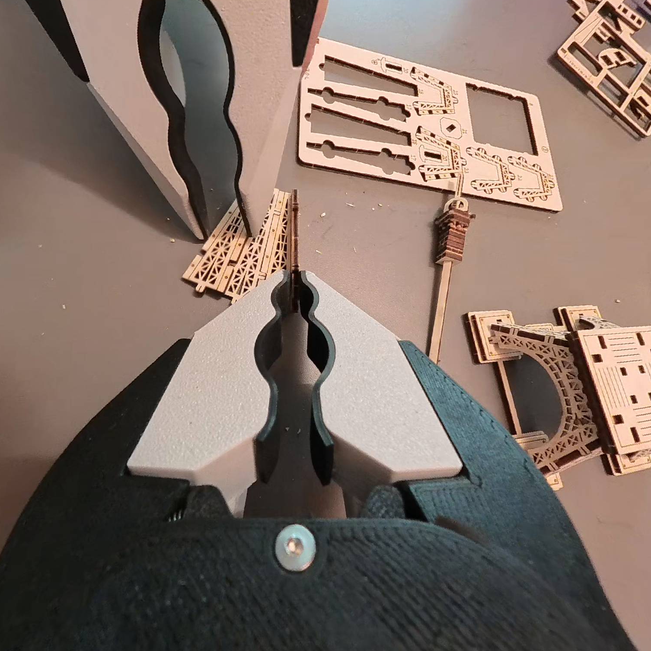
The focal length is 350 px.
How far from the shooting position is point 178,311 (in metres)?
0.14

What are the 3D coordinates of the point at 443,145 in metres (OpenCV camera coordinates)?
(0.067, -0.106, 0.205)

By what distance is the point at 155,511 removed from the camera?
57mm

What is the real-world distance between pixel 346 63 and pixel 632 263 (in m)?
0.21

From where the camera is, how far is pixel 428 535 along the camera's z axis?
5.5 cm

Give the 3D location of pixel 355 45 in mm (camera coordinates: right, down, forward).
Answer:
(16, -172, 206)

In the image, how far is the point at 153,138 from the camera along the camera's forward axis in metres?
0.11

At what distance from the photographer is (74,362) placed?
0.12 m

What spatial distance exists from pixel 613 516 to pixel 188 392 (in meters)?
0.21

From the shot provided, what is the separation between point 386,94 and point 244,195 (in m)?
0.13

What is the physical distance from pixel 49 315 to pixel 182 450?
0.10 metres

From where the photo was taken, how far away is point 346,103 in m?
0.19

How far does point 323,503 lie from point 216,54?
0.23m

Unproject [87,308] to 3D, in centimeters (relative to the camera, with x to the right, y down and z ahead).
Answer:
(-9.4, -0.7, 12.8)

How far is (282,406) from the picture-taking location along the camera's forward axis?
5.66 inches

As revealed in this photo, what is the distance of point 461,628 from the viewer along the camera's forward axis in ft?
0.15

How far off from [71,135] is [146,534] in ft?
0.56

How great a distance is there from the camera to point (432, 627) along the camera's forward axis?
0.152 feet
